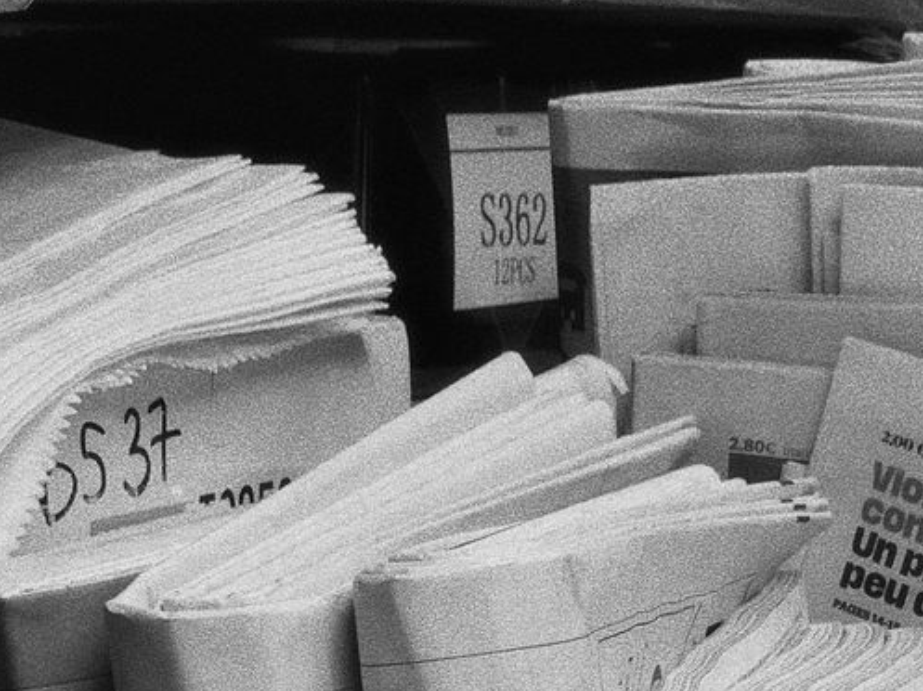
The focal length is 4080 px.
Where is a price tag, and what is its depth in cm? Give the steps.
Location: (502, 210)
Endpoints: (496, 114), (504, 303)
Size in the image = √((504 - 496)² + (303 - 114)²) = 189 px
Actual size ≈ 8.9 cm
Depth = focal length · actual size / size in the image = 4080 · 8.9 / 189 = 192.1 cm
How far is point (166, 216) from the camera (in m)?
1.477
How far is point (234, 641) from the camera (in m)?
1.156
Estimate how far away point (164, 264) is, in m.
1.448
